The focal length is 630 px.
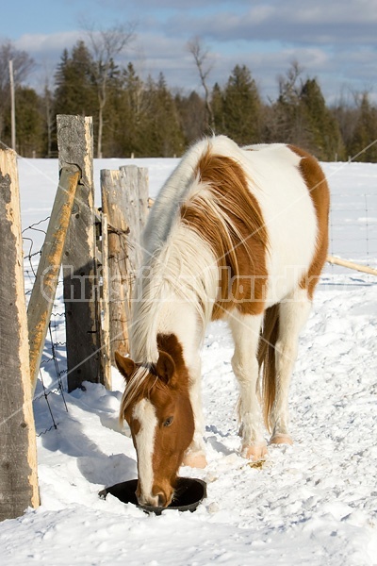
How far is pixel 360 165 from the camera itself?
29.2 metres

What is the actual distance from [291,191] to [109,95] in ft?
162

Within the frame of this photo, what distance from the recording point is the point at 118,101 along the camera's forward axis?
2009 inches

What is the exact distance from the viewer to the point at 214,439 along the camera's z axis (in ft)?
13.6

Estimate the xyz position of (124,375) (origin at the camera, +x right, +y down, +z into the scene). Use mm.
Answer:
(-304, 444, 3023)

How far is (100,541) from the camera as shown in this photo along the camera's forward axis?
93.2 inches

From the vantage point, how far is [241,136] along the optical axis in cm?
4916

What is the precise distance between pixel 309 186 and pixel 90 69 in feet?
169

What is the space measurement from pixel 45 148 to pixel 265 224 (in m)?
47.2

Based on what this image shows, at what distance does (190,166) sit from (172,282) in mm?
868

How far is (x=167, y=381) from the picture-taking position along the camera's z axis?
3008 mm

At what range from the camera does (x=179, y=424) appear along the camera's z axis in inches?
120

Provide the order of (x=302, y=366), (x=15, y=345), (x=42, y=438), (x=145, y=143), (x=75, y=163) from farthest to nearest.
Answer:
(x=145, y=143)
(x=302, y=366)
(x=75, y=163)
(x=42, y=438)
(x=15, y=345)

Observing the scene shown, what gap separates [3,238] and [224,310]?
1536 mm

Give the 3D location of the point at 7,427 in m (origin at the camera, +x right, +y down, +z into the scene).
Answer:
(-0.75, 0.59, 2.60)

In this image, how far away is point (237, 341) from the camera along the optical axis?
3.86m

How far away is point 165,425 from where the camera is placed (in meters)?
2.96

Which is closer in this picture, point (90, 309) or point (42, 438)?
point (42, 438)

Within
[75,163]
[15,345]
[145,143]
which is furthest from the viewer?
[145,143]

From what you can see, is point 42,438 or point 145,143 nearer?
point 42,438

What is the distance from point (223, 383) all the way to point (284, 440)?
1.37 m

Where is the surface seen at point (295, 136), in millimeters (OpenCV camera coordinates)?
(8028, -10998, 47438)

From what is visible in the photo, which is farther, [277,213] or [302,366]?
[302,366]
